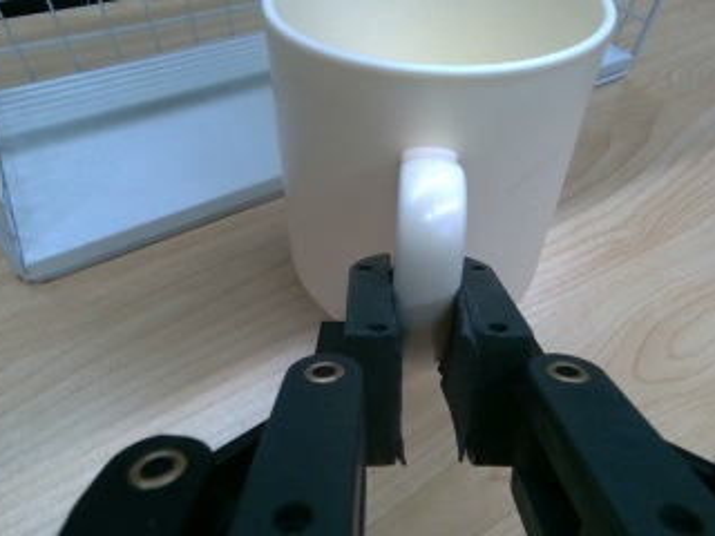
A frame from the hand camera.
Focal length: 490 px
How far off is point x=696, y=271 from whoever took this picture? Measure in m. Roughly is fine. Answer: Approximately 0.23 m.
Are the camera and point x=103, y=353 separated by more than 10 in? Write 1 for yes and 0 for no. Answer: 0
